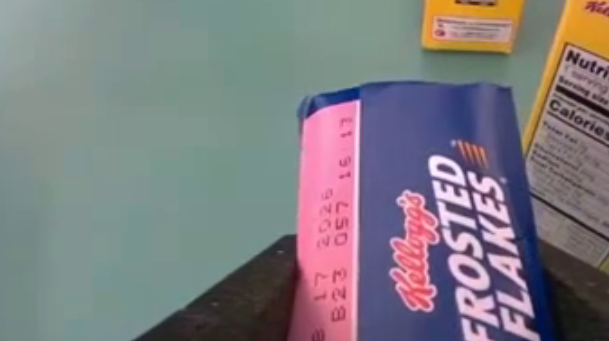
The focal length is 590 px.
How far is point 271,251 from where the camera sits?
0.100 meters

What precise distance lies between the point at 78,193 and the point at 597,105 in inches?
7.91

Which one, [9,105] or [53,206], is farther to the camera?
[9,105]

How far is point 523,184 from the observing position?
0.098 metres

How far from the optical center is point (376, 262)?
8.9 centimetres

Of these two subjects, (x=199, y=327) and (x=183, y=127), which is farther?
(x=183, y=127)

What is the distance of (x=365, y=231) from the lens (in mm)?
92

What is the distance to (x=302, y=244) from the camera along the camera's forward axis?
0.097 m

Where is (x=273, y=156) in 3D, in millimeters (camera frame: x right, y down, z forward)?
(-12, -6, 250)

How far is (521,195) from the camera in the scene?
0.315ft

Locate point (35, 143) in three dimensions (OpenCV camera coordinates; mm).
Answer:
(-118, -12, 269)

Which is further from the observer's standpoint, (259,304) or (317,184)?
(317,184)

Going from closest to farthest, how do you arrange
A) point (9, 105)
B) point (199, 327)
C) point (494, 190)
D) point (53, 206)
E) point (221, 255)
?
point (199, 327) < point (494, 190) < point (221, 255) < point (53, 206) < point (9, 105)

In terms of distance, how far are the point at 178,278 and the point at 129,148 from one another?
0.069 m

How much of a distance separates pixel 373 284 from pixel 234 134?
179 millimetres

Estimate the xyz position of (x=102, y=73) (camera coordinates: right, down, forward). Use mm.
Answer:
(-96, -47, 290)

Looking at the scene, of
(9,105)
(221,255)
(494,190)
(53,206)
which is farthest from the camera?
(9,105)

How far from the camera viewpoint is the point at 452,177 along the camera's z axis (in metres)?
0.095

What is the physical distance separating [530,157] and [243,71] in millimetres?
150

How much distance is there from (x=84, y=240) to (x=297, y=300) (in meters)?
0.169

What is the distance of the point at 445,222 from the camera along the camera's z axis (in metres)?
0.091

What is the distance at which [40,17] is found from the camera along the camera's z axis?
12.53 inches

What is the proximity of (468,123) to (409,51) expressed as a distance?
0.594 feet
